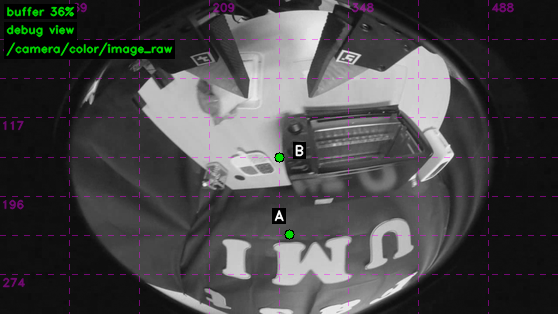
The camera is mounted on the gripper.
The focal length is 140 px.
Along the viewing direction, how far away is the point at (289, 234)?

55.5 centimeters

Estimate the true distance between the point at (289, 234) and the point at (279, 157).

42.1 centimeters

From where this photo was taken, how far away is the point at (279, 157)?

53.0 centimeters

